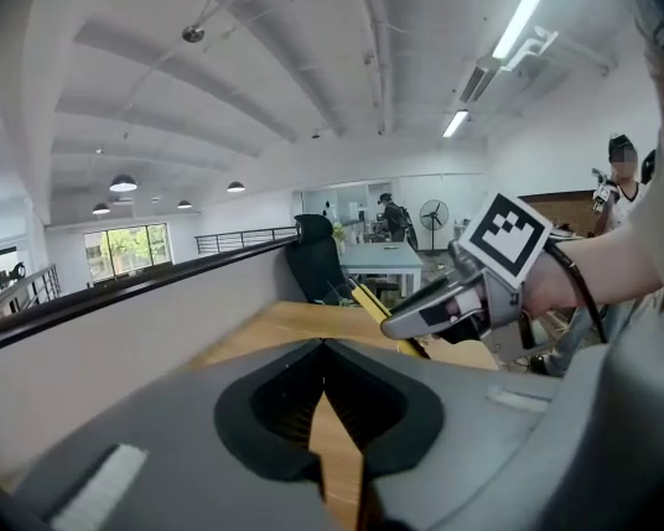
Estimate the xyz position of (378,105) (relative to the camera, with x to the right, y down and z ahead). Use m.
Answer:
(0.991, -3.294, 3.050)

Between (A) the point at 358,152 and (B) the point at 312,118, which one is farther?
(A) the point at 358,152

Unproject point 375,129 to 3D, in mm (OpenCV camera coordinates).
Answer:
(1286, -3876, 4498)

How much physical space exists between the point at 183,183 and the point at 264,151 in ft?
10.548

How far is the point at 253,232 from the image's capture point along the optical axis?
19.962 feet

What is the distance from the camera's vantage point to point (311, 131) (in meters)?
4.692

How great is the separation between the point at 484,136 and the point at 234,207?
8257 mm

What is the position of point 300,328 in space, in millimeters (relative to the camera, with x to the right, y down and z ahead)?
(-112, 227, 648)

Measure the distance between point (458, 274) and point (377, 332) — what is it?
1.562 ft

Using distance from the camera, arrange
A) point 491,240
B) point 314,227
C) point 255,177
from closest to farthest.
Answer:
1. point 491,240
2. point 314,227
3. point 255,177

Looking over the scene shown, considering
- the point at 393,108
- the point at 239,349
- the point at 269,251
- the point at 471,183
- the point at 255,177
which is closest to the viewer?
the point at 239,349

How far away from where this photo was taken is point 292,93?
286.5 cm

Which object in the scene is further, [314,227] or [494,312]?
[314,227]

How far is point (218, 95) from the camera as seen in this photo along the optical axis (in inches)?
91.74

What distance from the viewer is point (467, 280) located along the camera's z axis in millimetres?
149

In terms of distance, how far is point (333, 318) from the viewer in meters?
0.701

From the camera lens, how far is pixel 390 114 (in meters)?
3.329

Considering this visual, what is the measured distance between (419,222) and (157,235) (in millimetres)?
8282

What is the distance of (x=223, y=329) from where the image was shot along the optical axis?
60.3 centimetres

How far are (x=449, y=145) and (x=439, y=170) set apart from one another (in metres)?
0.817

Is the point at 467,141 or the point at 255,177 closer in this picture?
the point at 467,141

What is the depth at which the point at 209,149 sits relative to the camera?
423.7 centimetres

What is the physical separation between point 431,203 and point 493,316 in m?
5.327
